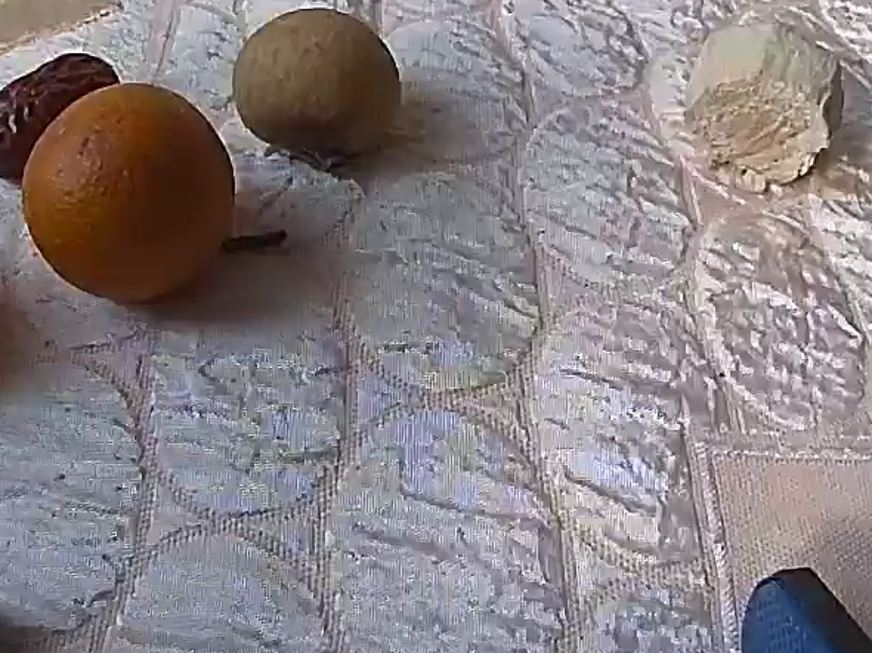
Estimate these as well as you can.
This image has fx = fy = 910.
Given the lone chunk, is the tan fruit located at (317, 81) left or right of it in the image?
left
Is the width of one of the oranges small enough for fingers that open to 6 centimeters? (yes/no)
yes
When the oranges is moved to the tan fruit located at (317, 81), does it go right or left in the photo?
right
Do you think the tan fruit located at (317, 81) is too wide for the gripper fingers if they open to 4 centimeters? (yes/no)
no
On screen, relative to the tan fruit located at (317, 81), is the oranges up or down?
down
